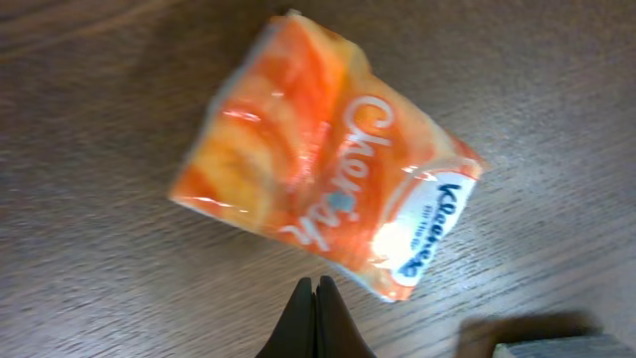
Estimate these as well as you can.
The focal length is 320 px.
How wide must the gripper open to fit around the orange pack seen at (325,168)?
The orange pack seen at (325,168): about 4.6 centimetres.

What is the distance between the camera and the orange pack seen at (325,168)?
7.8 centimetres.

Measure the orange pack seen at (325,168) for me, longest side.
It's about 7.0 centimetres long.

